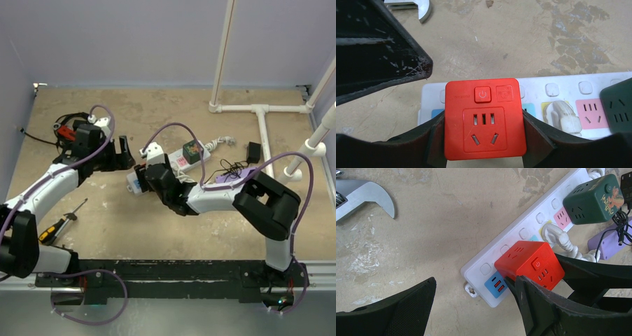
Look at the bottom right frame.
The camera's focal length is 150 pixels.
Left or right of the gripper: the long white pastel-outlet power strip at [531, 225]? right
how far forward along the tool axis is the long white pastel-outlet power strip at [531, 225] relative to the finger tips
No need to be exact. roughly 5 inches
